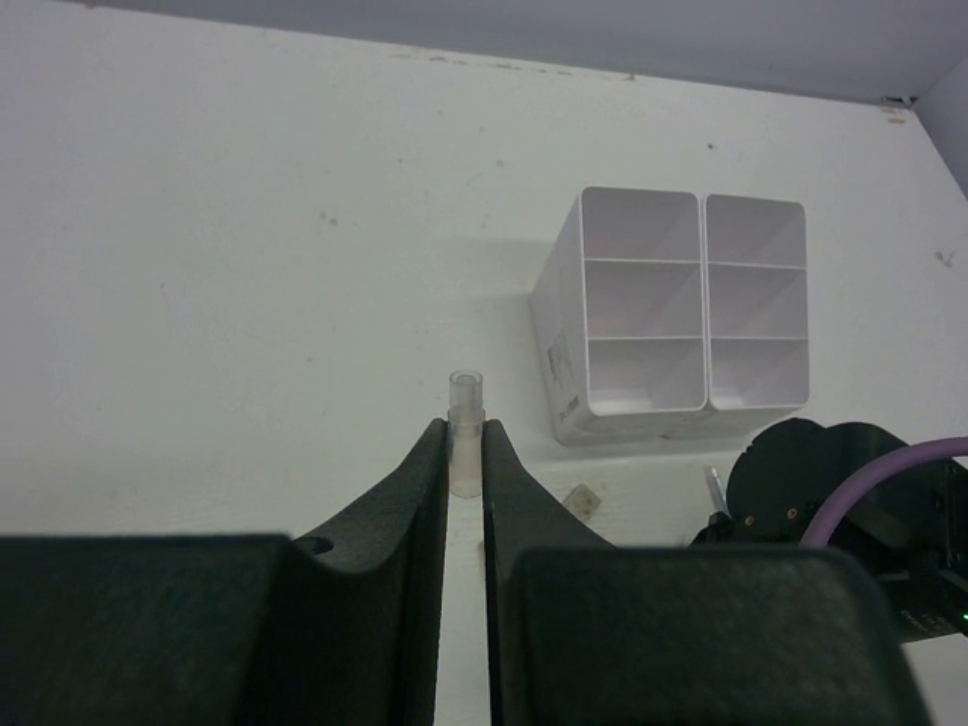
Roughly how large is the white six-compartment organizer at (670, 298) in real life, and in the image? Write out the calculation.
Physical size ≈ 21.4 cm
Opposite edges: (533, 317), (807, 309)
Apparent size = sqrt((807 - 533)^2 + (317 - 309)^2) = 274 px
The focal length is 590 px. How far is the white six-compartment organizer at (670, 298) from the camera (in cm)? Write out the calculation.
Depth = focal length * physical size / apparent size = 590 * 21.4 / 274 = 46.1 cm
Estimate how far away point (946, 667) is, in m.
0.454
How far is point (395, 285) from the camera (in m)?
0.491
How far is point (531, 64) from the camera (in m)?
0.660
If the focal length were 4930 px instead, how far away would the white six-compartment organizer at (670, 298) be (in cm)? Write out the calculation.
Depth = focal length * physical size / apparent size = 4930 * 21.4 / 274 = 385.0 cm
